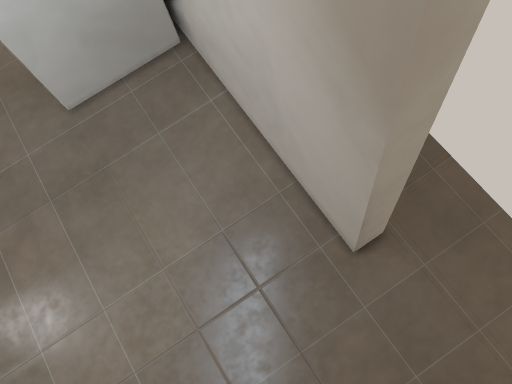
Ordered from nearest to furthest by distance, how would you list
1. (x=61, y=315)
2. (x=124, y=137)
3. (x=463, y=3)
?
(x=463, y=3) < (x=61, y=315) < (x=124, y=137)

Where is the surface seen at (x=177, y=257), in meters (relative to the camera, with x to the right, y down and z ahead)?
(-0.339, 0.283, 1.955)

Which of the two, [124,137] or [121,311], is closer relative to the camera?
[121,311]

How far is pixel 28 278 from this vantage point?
2010mm

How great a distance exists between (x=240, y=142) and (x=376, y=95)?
128.7 centimetres

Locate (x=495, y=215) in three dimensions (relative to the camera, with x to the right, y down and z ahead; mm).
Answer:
(974, 96, 1843)

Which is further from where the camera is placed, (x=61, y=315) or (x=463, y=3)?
(x=61, y=315)

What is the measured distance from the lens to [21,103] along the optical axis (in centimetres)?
237.2

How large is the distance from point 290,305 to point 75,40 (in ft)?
4.854

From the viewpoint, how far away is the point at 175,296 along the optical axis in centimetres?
189.4

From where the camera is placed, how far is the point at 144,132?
220.8 centimetres

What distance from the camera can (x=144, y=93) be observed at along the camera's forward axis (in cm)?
229.2

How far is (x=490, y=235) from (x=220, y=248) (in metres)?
1.103

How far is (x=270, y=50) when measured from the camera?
1.280 meters

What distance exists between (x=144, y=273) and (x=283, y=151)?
79.3cm

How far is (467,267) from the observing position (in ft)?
5.852

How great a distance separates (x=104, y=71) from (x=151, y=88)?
9.34 inches

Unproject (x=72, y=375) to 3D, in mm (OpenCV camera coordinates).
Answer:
(-743, 743, 1832)

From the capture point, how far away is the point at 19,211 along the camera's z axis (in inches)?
84.23

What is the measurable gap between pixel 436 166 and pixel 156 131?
1.299 meters

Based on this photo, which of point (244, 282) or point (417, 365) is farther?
point (244, 282)

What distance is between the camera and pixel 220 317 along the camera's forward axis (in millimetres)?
1839

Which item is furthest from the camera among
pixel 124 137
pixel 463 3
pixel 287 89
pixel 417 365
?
pixel 124 137
